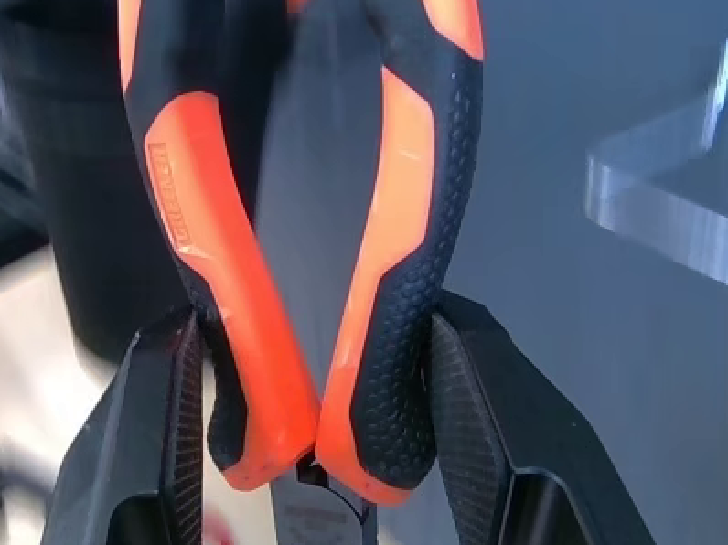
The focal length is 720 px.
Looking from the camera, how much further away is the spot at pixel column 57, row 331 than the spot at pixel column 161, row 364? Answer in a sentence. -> In this image, the spot at pixel column 57, row 331 is behind the spot at pixel column 161, row 364 by roughly 41.3 cm.
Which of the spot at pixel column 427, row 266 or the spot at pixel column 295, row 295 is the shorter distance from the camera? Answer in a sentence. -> Of the spot at pixel column 427, row 266 and the spot at pixel column 295, row 295, nearest the camera position is the spot at pixel column 427, row 266.
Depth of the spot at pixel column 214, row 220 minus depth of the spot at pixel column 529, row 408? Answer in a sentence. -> The additional distance from the camera to the spot at pixel column 214, row 220, beyond the spot at pixel column 529, row 408, is 2.1 cm.
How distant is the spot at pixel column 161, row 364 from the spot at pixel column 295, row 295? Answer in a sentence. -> The Euclidean distance from the spot at pixel column 295, row 295 to the spot at pixel column 161, row 364 measures 26.5 cm.
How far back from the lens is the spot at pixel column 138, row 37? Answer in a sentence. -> The range from the camera to the spot at pixel column 138, row 37 is 11.5 cm.
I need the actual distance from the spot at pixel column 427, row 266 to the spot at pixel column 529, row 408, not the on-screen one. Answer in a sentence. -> The estimated distance from the spot at pixel column 529, row 408 to the spot at pixel column 427, row 266 is 2.7 cm.
